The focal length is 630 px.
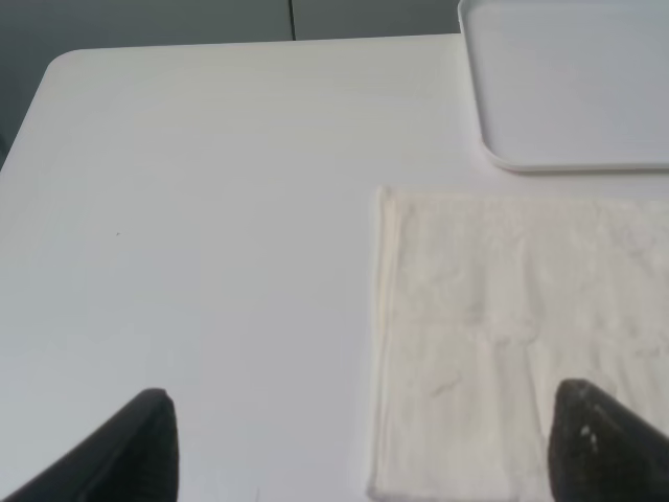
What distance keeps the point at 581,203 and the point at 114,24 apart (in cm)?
46.7

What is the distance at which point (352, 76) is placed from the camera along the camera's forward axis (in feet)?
1.778

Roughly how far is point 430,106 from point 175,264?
9.45 inches

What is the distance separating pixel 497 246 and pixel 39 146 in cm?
35.2

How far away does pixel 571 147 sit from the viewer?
0.472 m

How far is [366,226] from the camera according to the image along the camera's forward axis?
0.428 metres

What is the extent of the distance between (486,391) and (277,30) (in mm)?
439

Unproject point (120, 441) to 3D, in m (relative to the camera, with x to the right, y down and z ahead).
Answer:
(-0.029, 0.026, 0.087)

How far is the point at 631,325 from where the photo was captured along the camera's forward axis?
36.6 cm

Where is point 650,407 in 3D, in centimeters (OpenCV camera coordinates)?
(16.4, 8.2, 33.3)

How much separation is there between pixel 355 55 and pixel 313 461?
14.46 inches

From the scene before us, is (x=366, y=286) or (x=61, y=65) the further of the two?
(x=61, y=65)

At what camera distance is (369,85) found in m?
0.533

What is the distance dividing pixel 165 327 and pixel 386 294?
0.134 m

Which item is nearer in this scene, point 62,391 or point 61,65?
point 62,391

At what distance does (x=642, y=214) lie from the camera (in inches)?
16.57

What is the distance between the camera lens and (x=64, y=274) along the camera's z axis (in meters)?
0.410

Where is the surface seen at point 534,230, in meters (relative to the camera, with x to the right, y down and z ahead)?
(0.132, -0.011, 0.419)

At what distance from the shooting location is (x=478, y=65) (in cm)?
54.5

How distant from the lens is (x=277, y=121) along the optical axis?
0.506 meters
